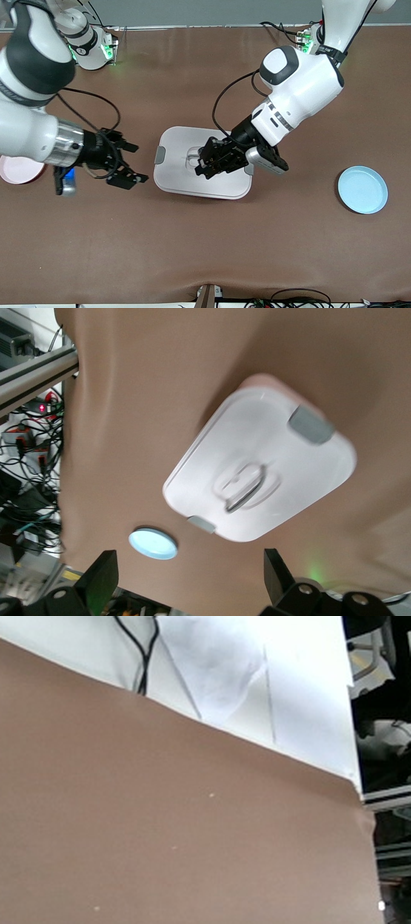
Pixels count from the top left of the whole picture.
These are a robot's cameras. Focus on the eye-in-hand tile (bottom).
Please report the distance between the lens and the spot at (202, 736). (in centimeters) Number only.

90.7

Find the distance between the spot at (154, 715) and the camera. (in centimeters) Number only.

82.5

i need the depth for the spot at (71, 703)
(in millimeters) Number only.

705

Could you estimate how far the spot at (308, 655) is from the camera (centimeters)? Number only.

131.4

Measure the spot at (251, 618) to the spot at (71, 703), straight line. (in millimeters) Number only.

546

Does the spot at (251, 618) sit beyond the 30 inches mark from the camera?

Yes

